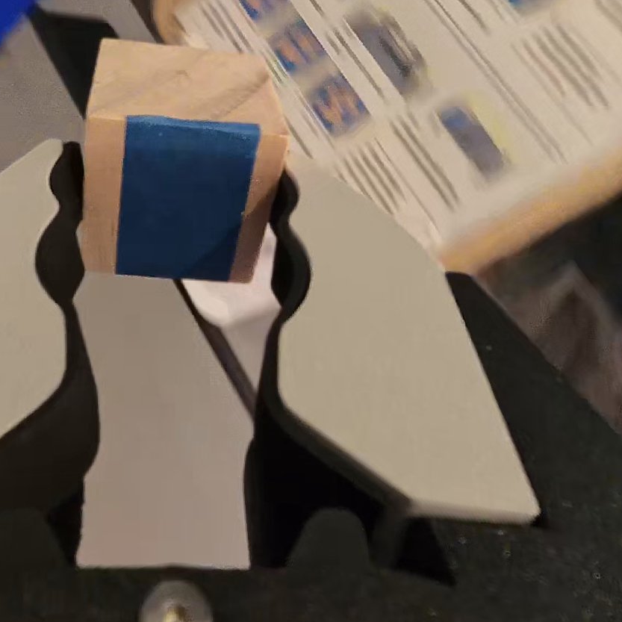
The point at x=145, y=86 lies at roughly 11.2 cm from the camera.
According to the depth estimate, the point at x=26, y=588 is 5.1 cm from the camera.
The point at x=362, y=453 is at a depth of 7.2 cm.
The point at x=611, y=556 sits 7.0 cm from the camera.
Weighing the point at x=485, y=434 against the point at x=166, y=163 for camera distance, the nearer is the point at x=485, y=434.
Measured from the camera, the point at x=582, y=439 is 8.0 cm away.
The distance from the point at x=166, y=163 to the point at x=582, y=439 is 7.6 cm.
